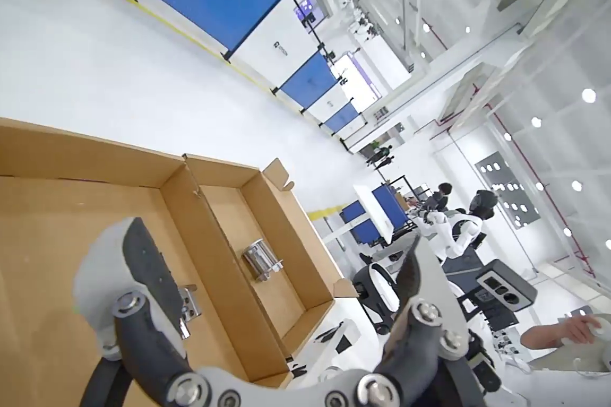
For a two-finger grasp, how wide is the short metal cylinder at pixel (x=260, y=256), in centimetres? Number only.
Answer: 4.5
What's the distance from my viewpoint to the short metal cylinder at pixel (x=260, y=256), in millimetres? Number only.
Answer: 432
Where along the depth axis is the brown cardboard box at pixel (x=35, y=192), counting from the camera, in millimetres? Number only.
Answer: 239
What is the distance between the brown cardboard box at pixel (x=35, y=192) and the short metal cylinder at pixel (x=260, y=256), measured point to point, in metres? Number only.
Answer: 0.296
